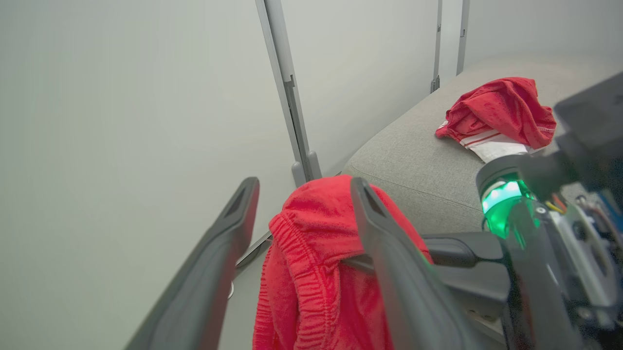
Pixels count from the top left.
A straight line from the point at x=110, y=206 to the garment near x=496, y=113 would be 71 cm long.
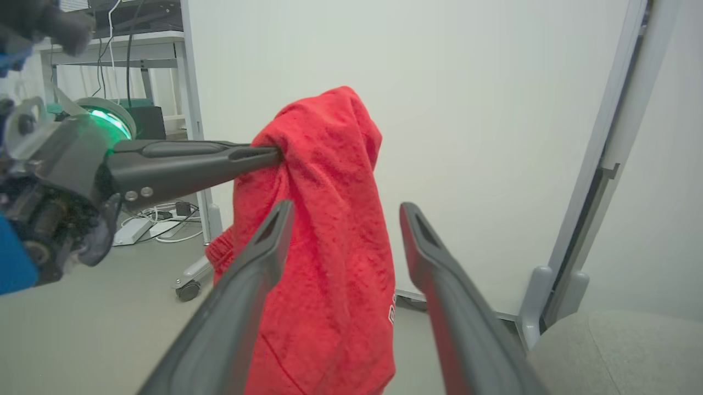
A straight line from the point at x=184, y=218 to the garment near x=329, y=220 would be 134 cm long.
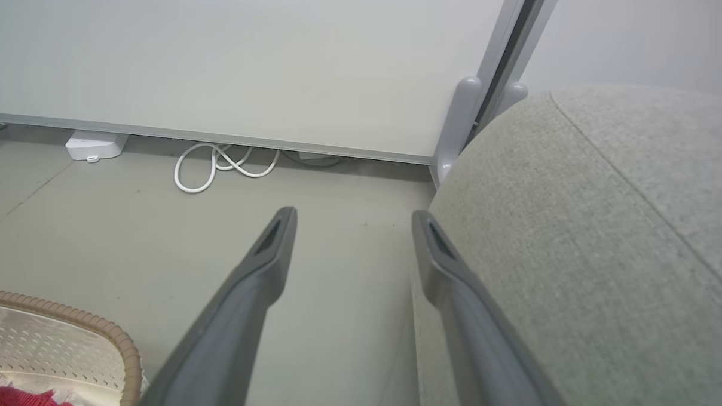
A straight line from the point at x=441, y=256 to the point at x=563, y=378 would be 8 cm long.
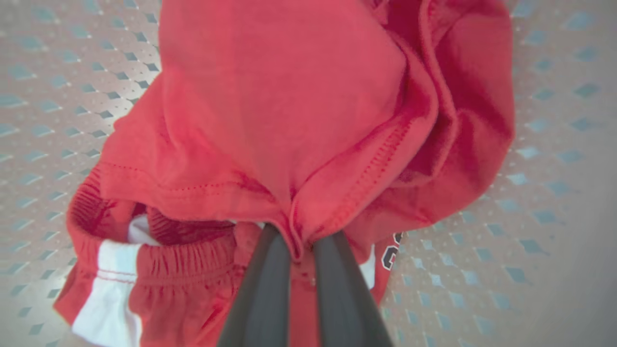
A straight line from the point at x=517, y=55 to the point at x=527, y=198 would be 6 cm long.
